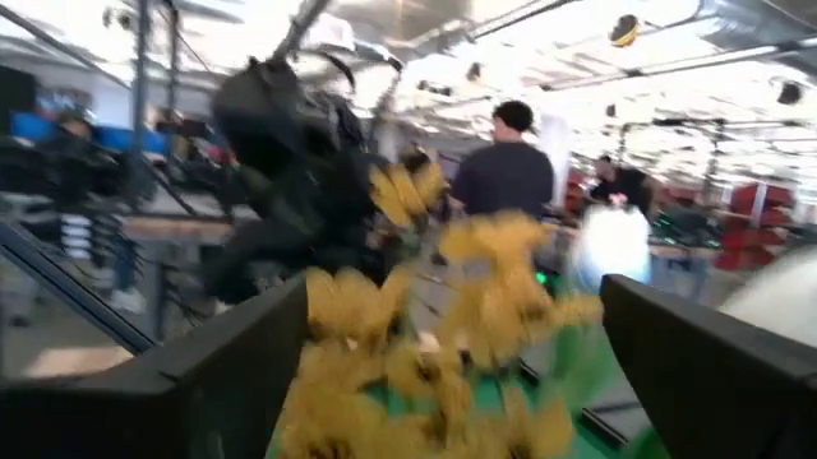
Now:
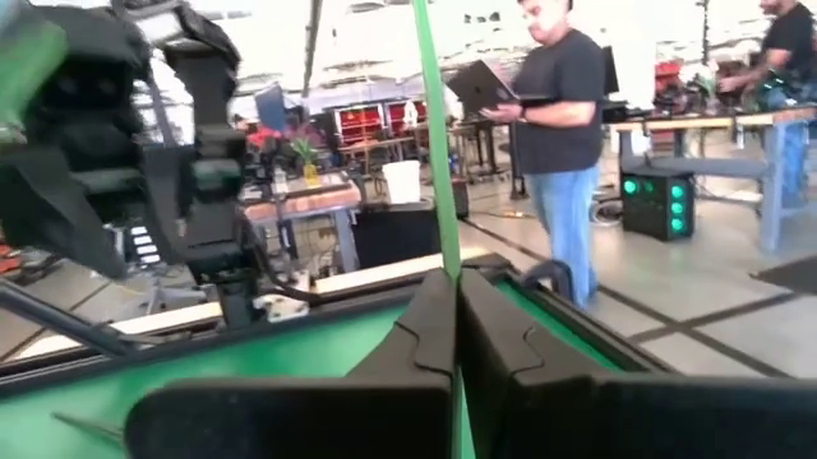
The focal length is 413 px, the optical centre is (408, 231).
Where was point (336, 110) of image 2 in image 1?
hidden
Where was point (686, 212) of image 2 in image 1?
hidden
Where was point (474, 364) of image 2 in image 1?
on the gripper
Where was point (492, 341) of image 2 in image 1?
on the gripper
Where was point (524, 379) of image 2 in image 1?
on the gripper
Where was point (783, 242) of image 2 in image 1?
hidden
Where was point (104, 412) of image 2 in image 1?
hidden
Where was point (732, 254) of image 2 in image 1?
hidden
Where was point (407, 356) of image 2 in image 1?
on the gripper
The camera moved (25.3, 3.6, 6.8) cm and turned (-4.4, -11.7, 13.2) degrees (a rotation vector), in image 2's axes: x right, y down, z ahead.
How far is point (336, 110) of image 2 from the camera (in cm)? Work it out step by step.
In image 1: hidden, so can't triangulate
Depth ≈ 426.3 cm
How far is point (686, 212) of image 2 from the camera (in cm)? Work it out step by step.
In image 1: hidden, so can't triangulate
Depth ≈ 312.7 cm
